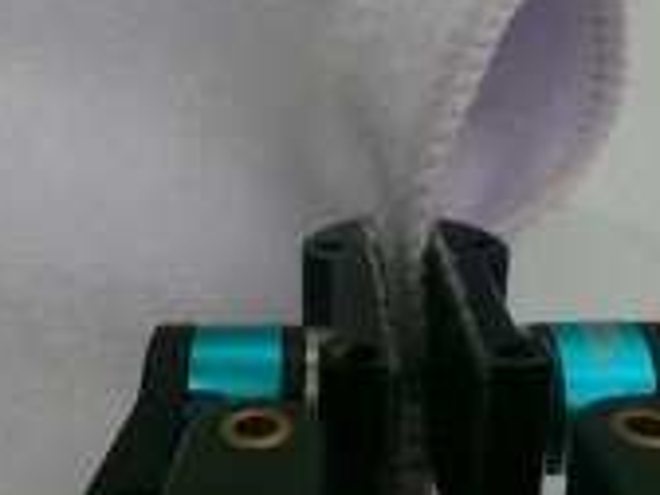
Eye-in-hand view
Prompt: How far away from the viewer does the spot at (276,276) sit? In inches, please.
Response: 6.2

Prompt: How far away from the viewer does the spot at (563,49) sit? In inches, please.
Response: 6.1

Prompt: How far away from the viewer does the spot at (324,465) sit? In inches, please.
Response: 2.5

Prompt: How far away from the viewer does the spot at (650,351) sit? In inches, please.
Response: 3.1

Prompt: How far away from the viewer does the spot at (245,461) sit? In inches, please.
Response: 2.5

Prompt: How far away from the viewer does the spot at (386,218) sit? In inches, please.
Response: 4.6

